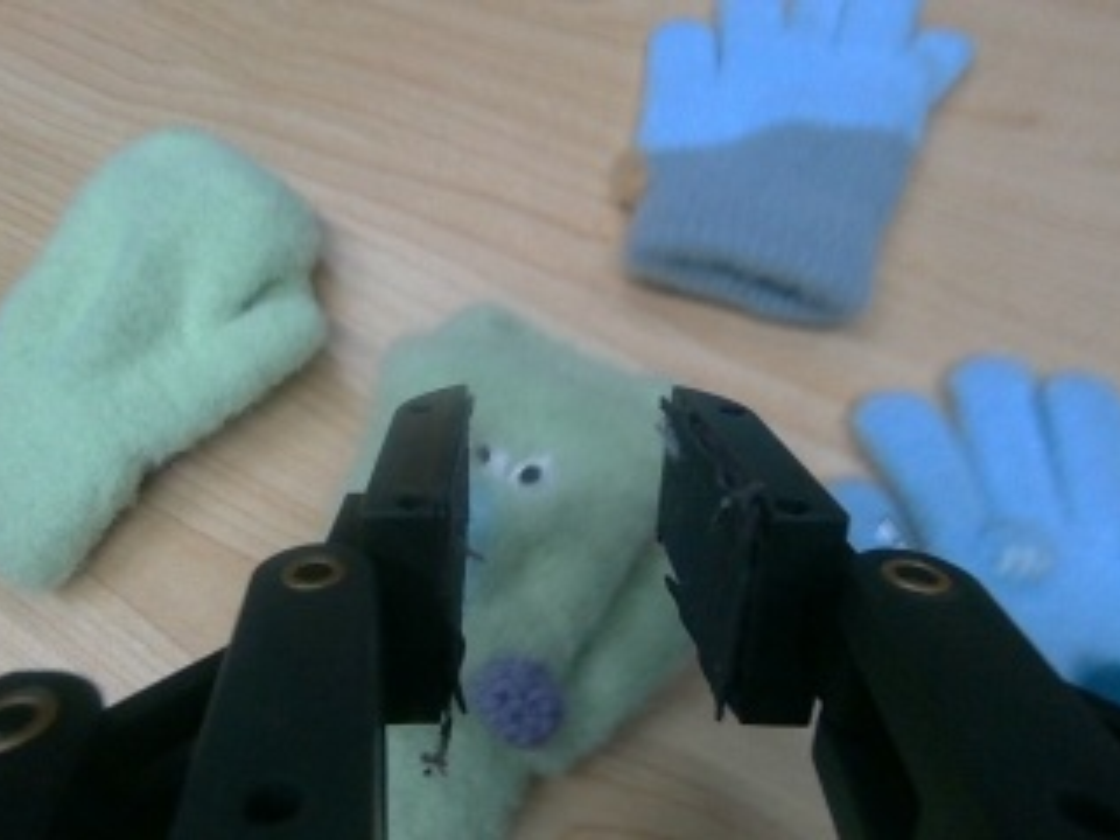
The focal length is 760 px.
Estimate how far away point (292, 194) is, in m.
0.189
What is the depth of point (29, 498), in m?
0.158
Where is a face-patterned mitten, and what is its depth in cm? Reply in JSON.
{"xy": [579, 642], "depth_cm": 12.5}
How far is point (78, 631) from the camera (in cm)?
16.4
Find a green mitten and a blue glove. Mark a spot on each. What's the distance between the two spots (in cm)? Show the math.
Green mitten: pixel (155, 323), depth ≈ 17.4 cm
Blue glove: pixel (799, 85), depth ≈ 21.0 cm
Difference across the image ≈ 17.7 cm
Depth difference = 21.0 − 17.4 = 3.6 cm
Total distance = √(difference across the image² + depth difference²) = √(17.7² + 3.6²) = 18.1 cm
